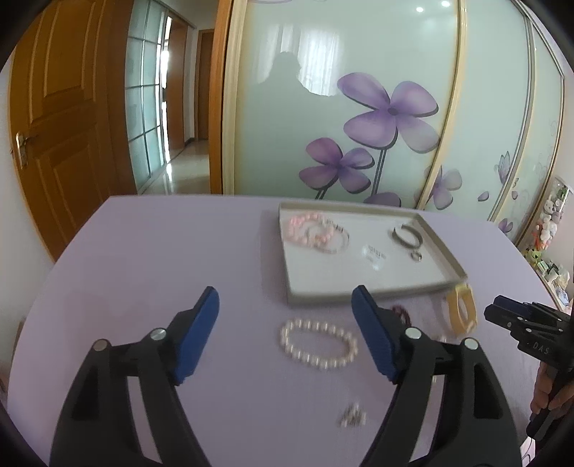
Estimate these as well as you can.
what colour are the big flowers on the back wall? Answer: Purple
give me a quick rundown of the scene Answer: A pale lilac table holds a shallow white tray with a few small items in it, plus beaded loops and other small pieces lying around it. Black gripper fingers show at the bottom, and another dark gripper or arm is at the right edge. Behind are a wooden door, an opening to a hallway and a wall with large flower artwork.
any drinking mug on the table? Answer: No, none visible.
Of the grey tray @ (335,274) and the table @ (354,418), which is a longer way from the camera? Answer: grey tray
